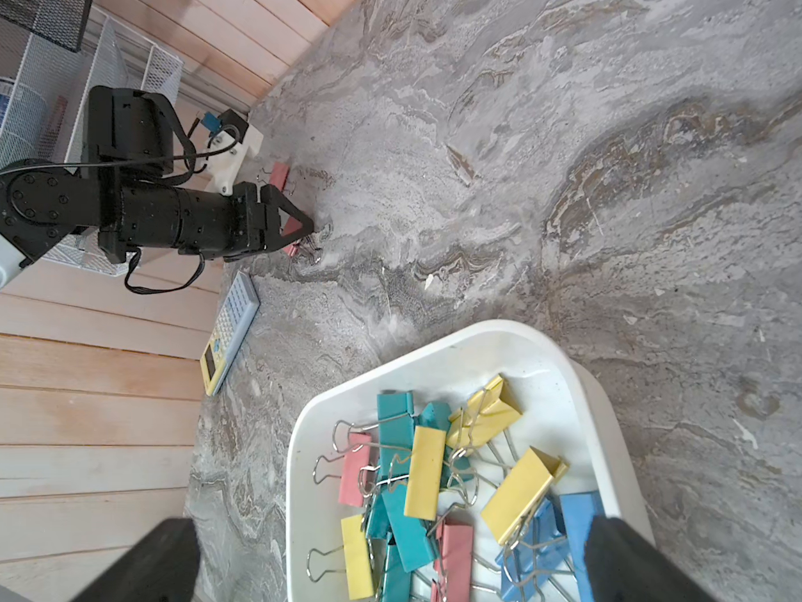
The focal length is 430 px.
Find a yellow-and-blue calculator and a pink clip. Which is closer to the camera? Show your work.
Yellow-and-blue calculator: at (231, 332), depth ≈ 62.0 cm
Pink clip: at (292, 227), depth ≈ 50.1 cm
Depths: 50.1 < 62.0
Closer: pink clip
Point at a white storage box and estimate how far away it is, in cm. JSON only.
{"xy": [461, 358], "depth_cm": 26.0}
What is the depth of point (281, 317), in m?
0.55
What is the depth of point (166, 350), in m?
0.75
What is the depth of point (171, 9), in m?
0.69
